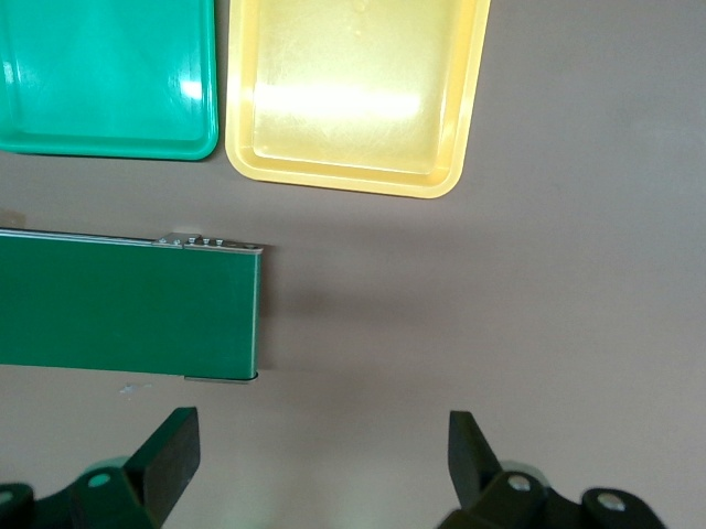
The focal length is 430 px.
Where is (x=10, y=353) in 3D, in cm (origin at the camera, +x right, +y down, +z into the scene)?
(-38.2, 9.6, 46.7)

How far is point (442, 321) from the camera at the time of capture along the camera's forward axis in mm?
555

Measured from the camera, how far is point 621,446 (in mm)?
617

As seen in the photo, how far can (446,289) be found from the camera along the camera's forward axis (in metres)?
0.544

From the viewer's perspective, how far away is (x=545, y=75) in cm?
48.4

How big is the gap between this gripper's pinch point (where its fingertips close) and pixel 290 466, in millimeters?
502

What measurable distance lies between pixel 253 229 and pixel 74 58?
26.3 centimetres

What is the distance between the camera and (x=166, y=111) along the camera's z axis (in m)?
0.476

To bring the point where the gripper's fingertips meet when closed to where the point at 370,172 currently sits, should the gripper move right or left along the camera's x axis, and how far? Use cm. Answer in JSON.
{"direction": "right", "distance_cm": 2.7}

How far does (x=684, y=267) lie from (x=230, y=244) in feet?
1.907

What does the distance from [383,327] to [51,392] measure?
448 millimetres

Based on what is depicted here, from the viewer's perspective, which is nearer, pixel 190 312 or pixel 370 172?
pixel 190 312

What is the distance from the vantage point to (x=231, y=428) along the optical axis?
23.03 inches

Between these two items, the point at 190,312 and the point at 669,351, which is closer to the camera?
the point at 190,312

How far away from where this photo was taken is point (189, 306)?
46.4 centimetres

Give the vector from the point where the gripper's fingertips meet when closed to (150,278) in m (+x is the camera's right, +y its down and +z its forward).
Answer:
(-0.208, -0.047, 0.290)

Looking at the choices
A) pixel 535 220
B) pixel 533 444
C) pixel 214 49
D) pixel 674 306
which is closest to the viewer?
pixel 214 49

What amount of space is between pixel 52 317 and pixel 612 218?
2.181 feet

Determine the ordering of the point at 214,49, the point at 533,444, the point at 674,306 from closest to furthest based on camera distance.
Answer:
the point at 214,49 → the point at 674,306 → the point at 533,444

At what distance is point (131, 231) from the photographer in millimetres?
511

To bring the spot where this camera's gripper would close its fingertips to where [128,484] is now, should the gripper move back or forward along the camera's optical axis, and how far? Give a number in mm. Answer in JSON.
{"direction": "back", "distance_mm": 56}

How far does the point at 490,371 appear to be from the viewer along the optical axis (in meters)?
0.577

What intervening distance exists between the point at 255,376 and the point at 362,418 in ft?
0.572

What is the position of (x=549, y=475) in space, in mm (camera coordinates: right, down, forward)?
(287, 310, 626)

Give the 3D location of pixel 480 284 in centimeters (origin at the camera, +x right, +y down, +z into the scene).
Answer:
(15.9, 2.4, 54.5)

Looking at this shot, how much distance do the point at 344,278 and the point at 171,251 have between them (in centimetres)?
20.3

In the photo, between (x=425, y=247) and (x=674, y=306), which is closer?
(x=425, y=247)
